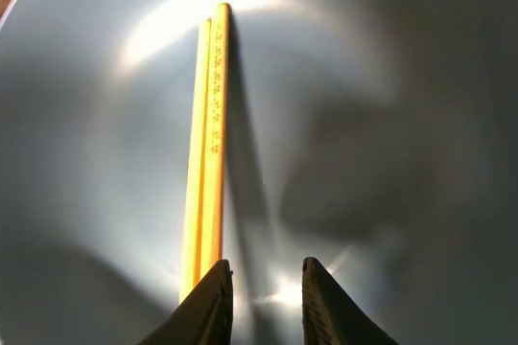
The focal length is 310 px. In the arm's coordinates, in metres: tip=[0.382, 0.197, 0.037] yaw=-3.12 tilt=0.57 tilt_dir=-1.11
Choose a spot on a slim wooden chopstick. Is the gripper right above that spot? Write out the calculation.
Slim wooden chopstick: at (201, 245)
Spot straight below the gripper: (285, 258)
Gap right in the picture ≈ -0.024 m
Gap up in the picture ≈ 0.010 m
Picture right, in the arm's axes = (cos(yaw), sin(yaw)) = (cos(-3.12), sin(-3.12)) = (-1.000, -0.022)
Picture up, in the arm's axes = (-sin(yaw), cos(yaw)) = (0.022, -1.000)
Move = gap right * picture right + gap up * picture up = -0.024 * (-1.000, -0.022) + 0.010 * (0.022, -1.000) = (0.024, -0.009) m
Goal = tip + move = (0.382, 0.197) + (0.024, -0.009) = (0.406, 0.188) m
Length of the move = sqrt(0.024^2 + (-0.009)^2) = 0.026 m
Lined up (within 0.02 m)? 0.026 >= 0.02, so no
